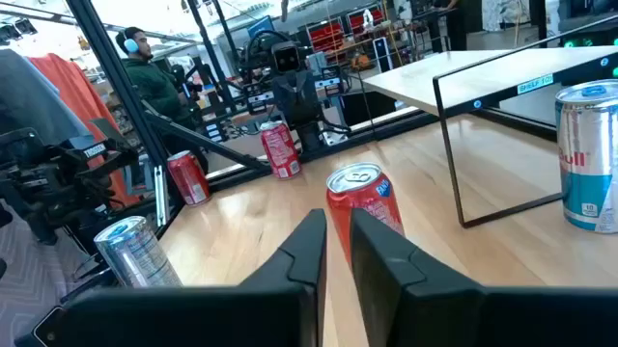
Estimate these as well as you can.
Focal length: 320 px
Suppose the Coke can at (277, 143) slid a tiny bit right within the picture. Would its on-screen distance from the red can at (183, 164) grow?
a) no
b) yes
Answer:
b) yes
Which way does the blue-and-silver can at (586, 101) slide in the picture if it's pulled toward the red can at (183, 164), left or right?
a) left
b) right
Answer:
a) left
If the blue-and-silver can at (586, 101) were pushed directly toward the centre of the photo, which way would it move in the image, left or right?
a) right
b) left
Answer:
b) left
